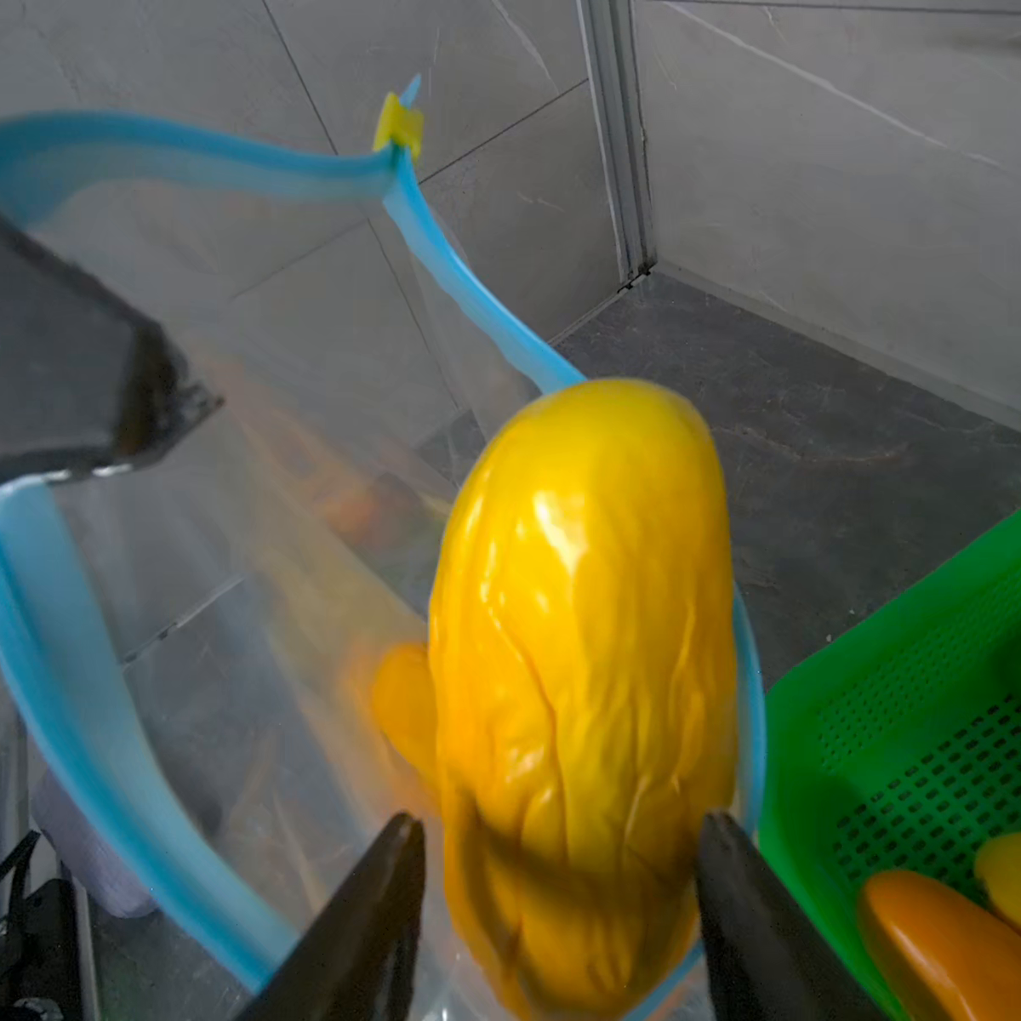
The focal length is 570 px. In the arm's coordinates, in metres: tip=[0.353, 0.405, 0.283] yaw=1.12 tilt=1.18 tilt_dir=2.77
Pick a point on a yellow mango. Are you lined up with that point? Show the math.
Yellow mango: pixel (577, 663)
Where the gripper would land if it went straight down: (573, 837)
Offset right in the image ≈ 0.007 m
Offset up in the image ≈ 0.013 m
Image right, in the arm's axes = (cos(yaw), sin(yaw)) = (cos(1.12), sin(1.12)) = (0.436, 0.900)
Image up, in the arm's axes = (-sin(yaw), cos(yaw)) = (-0.900, 0.436)
Move = offset right · image right + offset up · image up = 0.007 · (0.436, 0.900) + 0.013 · (-0.900, 0.436) = (-0.009, 0.012) m
Goal = tip + move = (0.353, 0.405) + (-0.009, 0.012) = (0.344, 0.417) m
Length of the move = √((-0.009)² + 0.012²) = 0.015 m
Lined up (within 0.02 m)? 0.015 < 0.02, so yes
